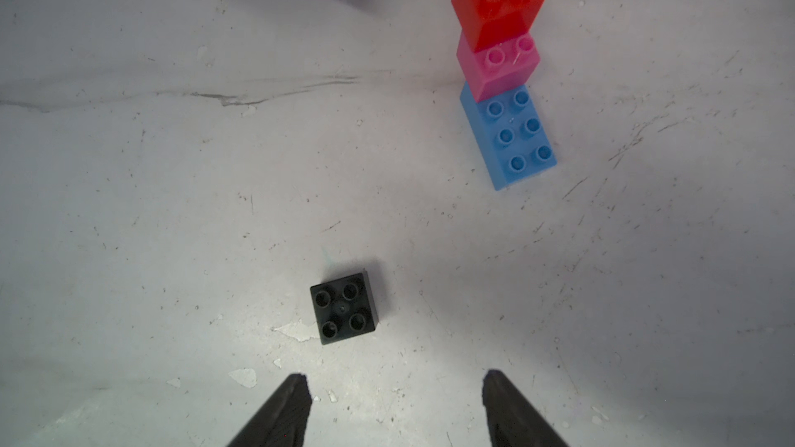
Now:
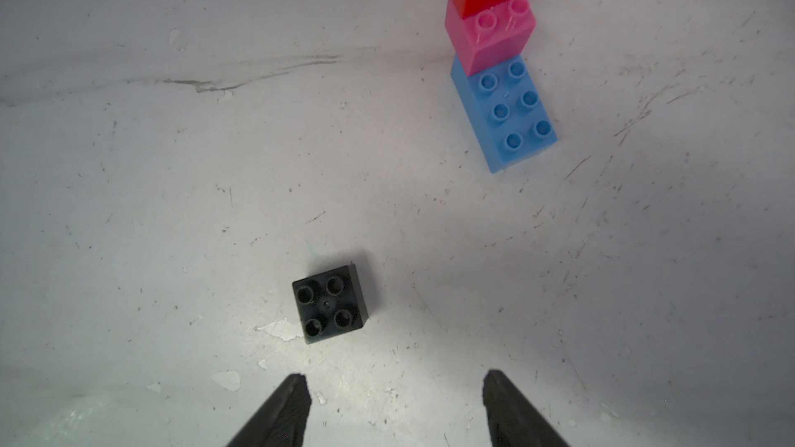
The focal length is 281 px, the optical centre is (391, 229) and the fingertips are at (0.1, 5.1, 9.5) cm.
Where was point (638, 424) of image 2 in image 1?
[626, 427]
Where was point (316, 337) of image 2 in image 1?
[331, 339]
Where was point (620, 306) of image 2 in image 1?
[612, 317]
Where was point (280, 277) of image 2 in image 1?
[296, 282]
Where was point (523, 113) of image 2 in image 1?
[526, 138]
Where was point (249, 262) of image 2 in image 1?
[268, 267]
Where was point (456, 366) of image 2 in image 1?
[459, 369]
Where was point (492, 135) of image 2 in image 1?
[497, 156]
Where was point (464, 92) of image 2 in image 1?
[472, 116]
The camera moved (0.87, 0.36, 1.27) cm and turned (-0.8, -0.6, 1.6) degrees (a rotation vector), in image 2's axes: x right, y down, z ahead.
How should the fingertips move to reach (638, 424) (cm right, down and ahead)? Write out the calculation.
In image 1: (626, 427)
Lens distortion: small
With the camera's turn undone = (626, 427) rotated by (0.8, 0.6, -1.6) degrees = (634, 416)
Shift in y = 416 - 424 = -8 px, too small to triangulate
Depth by eye ≈ 15.5 cm
Right of the camera ≈ 13.7 cm
Down from the camera ≈ 10.1 cm
From the fingertips = (right, down, depth) - fingertips = (13.7, 10.1, 15.5) - (0.1, 5.1, 9.5) = (13.6, 5.0, 6.0) cm
Between the fingers? no
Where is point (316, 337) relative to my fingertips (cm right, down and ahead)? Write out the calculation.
In image 1: (331, 339)
Lens distortion: small
With the camera's turn undone = (331, 339) rotated by (0.8, 0.6, -1.6) degrees = (337, 336)
Shift in x = 337 - 316 = 21 px
Pixels from centre = 337 - 391 = -54 px
Depth = (focal length × move right - pixels from centre × move ahead) / shift = (281 × 0.87 - (-54) × 1.27) / 21 = (244.47 - (-68.58)) / 21 = 313.05 / 21 = 14.9 cm
Right of the camera ≈ -4.0 cm
Down from the camera ≈ 5.4 cm
From the fingertips = (right, down, depth) - fingertips = (-4.0, 5.4, 14.9) - (0.1, 5.1, 9.5) = (-4.1, 0.3, 5.4) cm
Between the fingers? no
